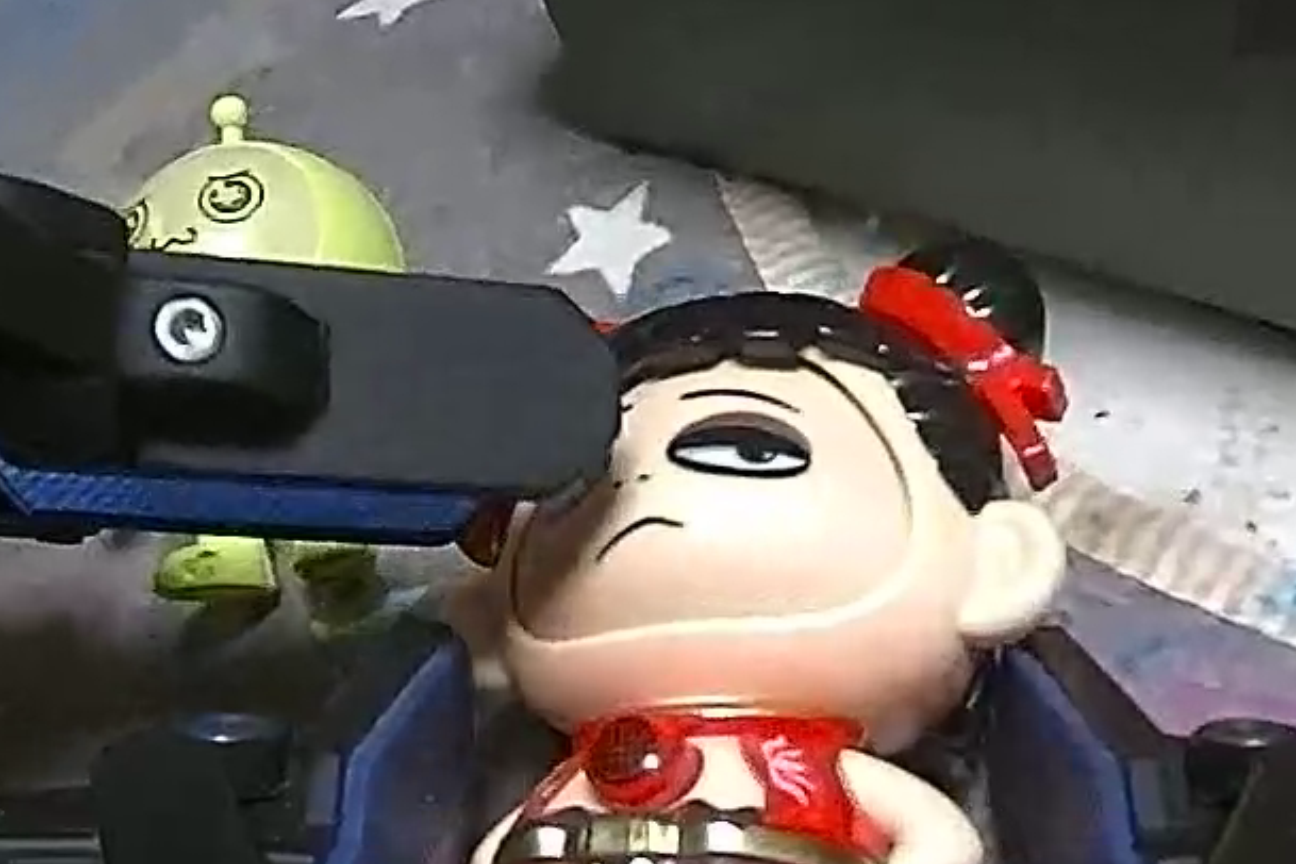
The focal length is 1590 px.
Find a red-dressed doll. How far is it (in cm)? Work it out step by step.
Location: (805, 535)
Endpoints: (500, 660), (972, 668)
Size in pixels = sqrt((972 - 500)^2 + (668 - 660)^2) = 472 px
Physical size ≈ 4.1 cm
Distance from the camera = focal length * physical size / size in pixels = 1590 * 4.1 / 472 = 13.8 cm
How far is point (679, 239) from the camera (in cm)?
25.1
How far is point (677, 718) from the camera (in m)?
0.128
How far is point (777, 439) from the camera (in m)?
0.138
